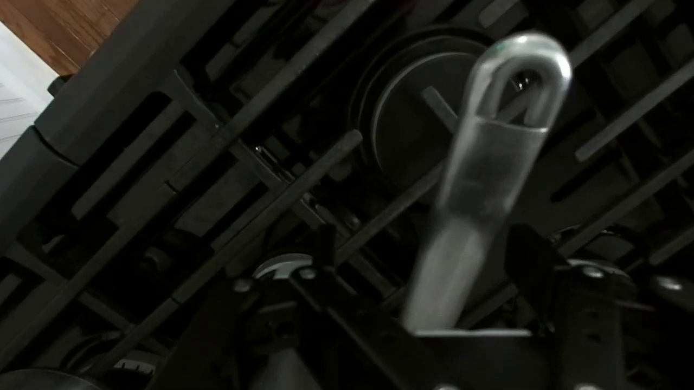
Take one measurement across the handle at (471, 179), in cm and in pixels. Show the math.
Real size ≈ 2.7 cm
Endpoints: (444, 166), (515, 201)
Size in pixels = √((515 − 444)² + (201 − 166)²) = 79 px
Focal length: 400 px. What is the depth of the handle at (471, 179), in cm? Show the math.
Depth = focal length × real size ÷ size in pixels = 400 × 2.7 ÷ 79 = 13.7 cm
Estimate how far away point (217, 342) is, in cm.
9.0
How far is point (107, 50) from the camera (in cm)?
21.6
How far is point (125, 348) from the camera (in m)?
0.28
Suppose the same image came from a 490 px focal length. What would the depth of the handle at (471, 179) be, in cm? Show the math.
Depth = focal length × real size ÷ size in pixels = 490 × 2.7 ÷ 79 = 16.7 cm
